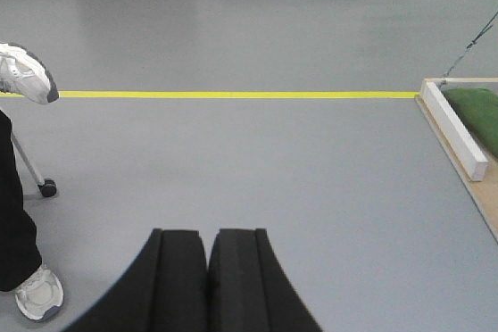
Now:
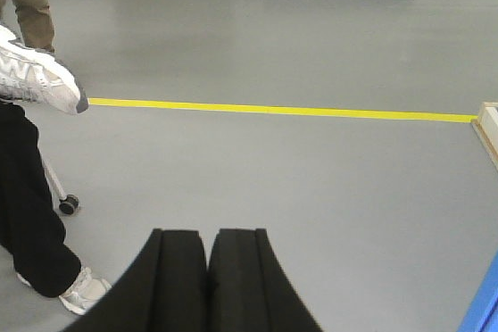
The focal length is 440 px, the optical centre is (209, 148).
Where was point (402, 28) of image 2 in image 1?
[354, 16]
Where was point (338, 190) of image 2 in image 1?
[297, 165]
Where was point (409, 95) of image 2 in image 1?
[360, 77]
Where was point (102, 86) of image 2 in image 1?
[70, 81]
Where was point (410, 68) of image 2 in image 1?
[361, 53]
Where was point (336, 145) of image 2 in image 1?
[294, 125]
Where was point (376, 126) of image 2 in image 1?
[330, 106]
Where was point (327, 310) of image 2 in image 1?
[288, 267]
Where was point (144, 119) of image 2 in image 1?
[113, 110]
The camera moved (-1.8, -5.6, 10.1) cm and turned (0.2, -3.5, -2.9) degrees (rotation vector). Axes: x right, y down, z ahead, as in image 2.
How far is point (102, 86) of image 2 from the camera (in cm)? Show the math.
Same point in image 1: (70, 81)
Lens distortion: small
Without the rotation = (70, 81) rotated by (-0.2, 3.5, 2.9) degrees = (103, 78)
Parallax in y = 78 - 86 = -8 px, too small to triangulate
Estimated depth: about 212.1 cm
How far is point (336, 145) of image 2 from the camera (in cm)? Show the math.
Same point in image 1: (294, 125)
Lens distortion: small
Without the rotation = (294, 125) rotated by (-0.2, 3.5, 2.9) degrees = (323, 131)
Parallax in y = 131 - 145 = -14 px
Pixels from centre = 131 - 148 = -17 px
Depth = (focal length * move down - pixels from centre * move ahead) / parallax = (440 * (-5.6) - (-17) * 10.1) / (-14) = (-2464 - (-171.7)) / (-14) = -2292.3 / (-14) = 163.7 cm
